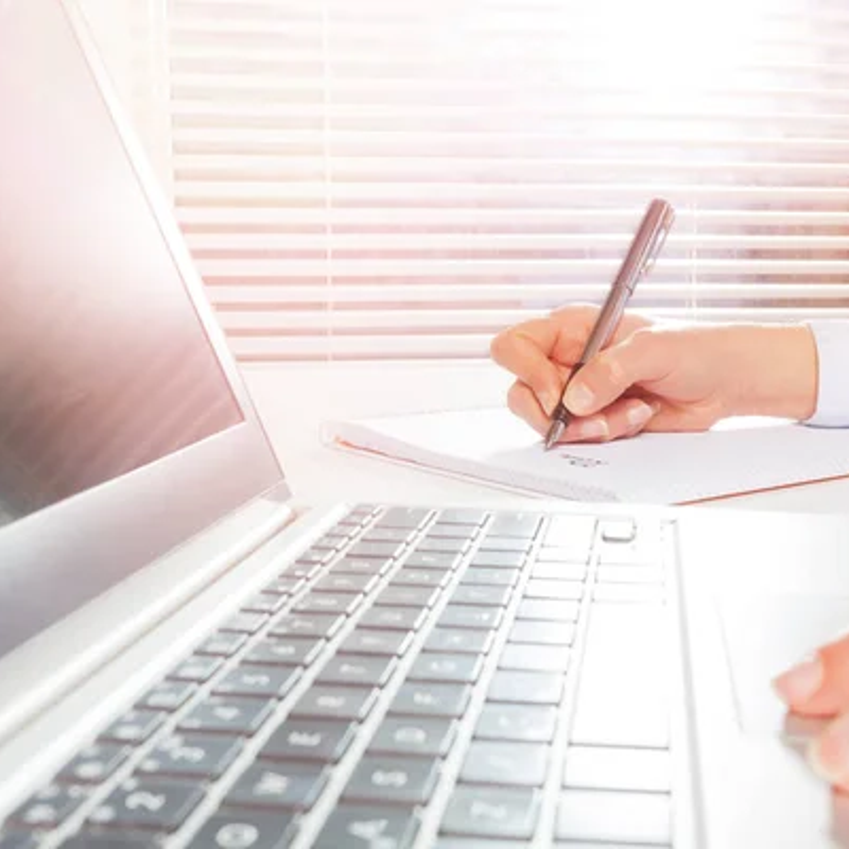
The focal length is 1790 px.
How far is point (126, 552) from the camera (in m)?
0.561
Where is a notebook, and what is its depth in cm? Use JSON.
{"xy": [656, 453], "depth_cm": 77.8}
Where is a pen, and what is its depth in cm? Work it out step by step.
Position in the image: (618, 298)
Edges: (546, 448), (667, 202)
Apparent size = sqrt((667 - 546)^2 + (448 - 202)^2) = 274 px
Real size: about 13.1 cm
Distance from the camera = focal length * real size / apparent size = 1790 * 13.1 / 274 = 85.6 cm
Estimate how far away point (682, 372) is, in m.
0.831
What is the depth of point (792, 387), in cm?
86.1
